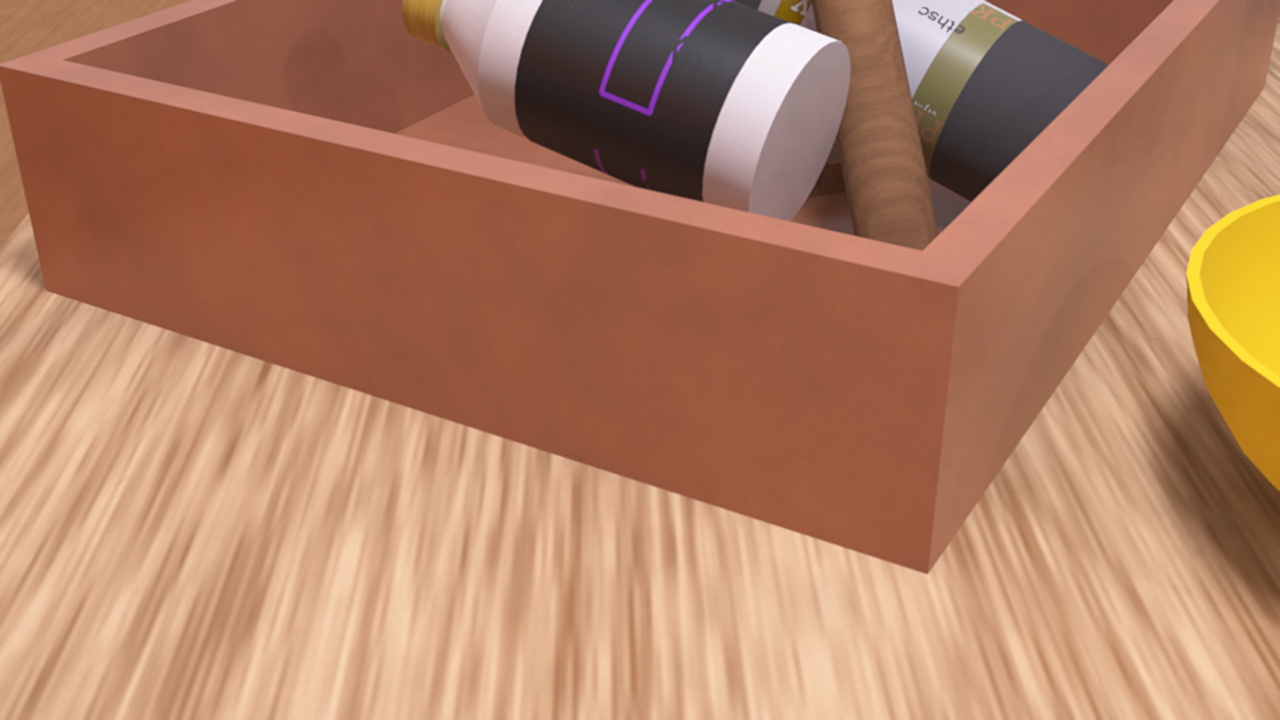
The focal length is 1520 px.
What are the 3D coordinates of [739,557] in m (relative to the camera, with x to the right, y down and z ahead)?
(0.024, 0.047, 0.362)

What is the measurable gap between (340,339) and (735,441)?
0.124 metres

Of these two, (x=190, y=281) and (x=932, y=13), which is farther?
(x=932, y=13)

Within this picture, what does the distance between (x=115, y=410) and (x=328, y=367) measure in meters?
0.059

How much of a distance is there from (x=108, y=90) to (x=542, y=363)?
154 millimetres

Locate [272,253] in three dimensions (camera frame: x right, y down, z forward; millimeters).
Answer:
(-103, -30, 426)

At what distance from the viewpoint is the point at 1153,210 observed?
49.6 cm

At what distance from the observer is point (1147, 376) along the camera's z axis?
437 mm

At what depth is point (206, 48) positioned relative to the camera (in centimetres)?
50.6

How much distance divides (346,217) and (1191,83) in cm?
28.2

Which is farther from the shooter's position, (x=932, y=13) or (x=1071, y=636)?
(x=932, y=13)

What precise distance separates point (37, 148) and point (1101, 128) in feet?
1.017

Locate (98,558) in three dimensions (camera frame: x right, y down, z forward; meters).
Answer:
(-0.129, 0.047, 0.363)

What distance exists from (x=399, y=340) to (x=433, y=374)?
0.013m

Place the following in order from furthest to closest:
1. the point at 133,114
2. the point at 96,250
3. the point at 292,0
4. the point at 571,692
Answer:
the point at 292,0, the point at 96,250, the point at 133,114, the point at 571,692

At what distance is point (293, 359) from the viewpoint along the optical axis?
1.445 feet

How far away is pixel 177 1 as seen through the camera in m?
3.493

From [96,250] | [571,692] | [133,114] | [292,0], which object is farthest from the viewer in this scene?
[292,0]

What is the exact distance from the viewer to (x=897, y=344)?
33.3 centimetres

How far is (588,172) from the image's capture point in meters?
0.568

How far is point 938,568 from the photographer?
1.174ft

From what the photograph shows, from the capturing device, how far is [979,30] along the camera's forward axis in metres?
0.489

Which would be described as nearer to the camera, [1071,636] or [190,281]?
[1071,636]
